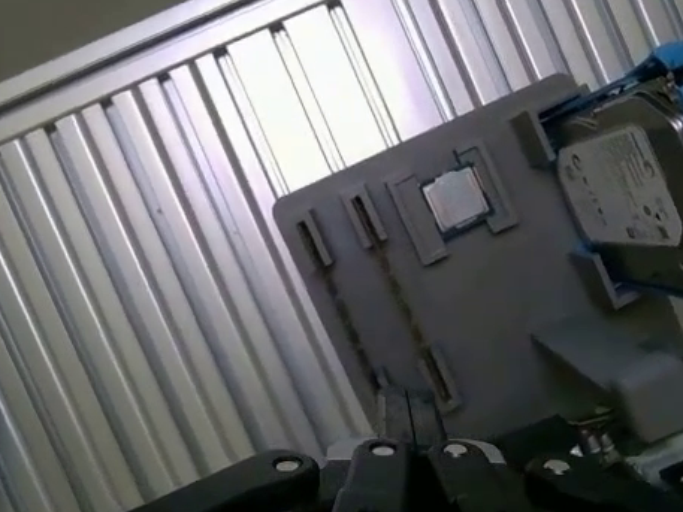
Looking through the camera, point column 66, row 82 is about 15 in away.
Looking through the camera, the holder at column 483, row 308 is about 15 in away.
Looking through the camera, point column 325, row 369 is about 15 in away.
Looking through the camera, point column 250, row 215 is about 15 in away.
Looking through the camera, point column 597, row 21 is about 14 in away.
